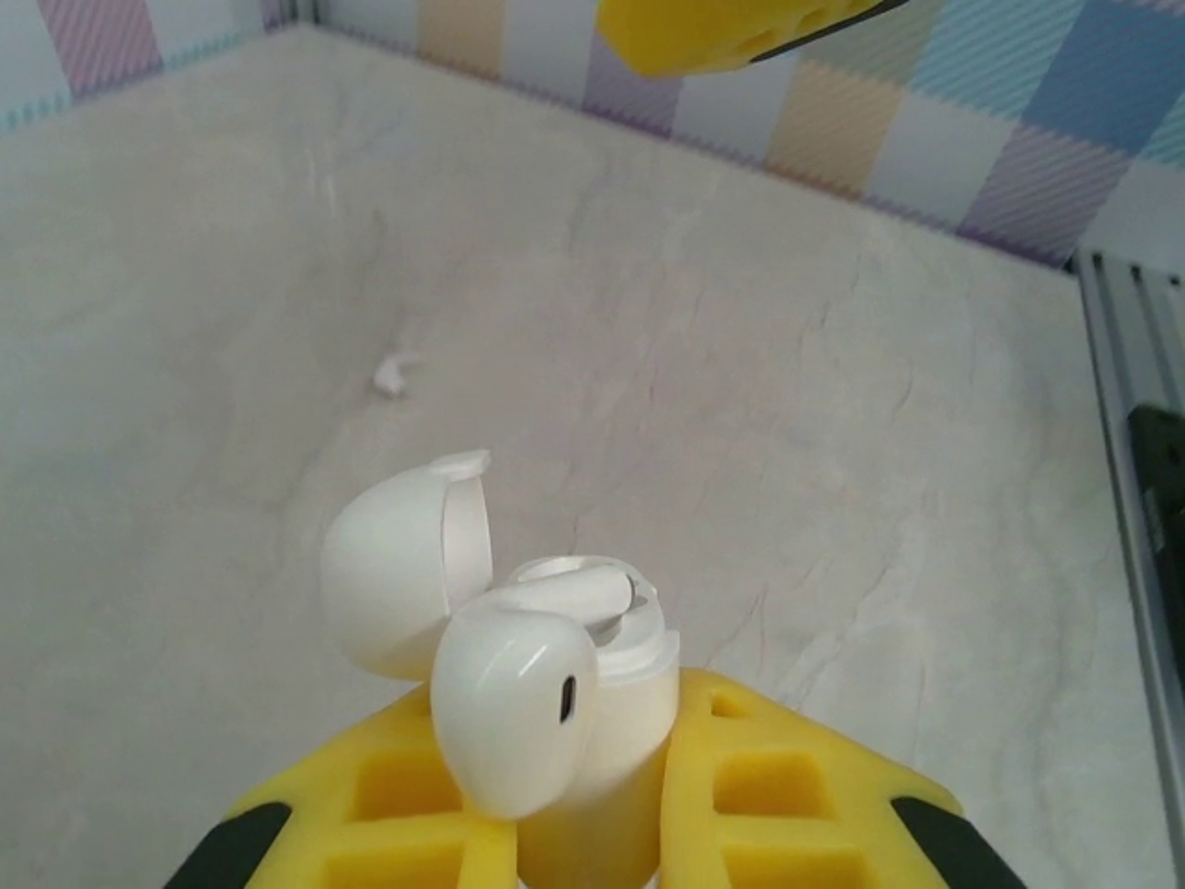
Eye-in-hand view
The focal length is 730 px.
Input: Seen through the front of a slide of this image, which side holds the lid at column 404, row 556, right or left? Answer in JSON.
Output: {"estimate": "left"}
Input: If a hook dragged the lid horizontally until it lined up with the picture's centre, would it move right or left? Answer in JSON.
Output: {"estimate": "right"}
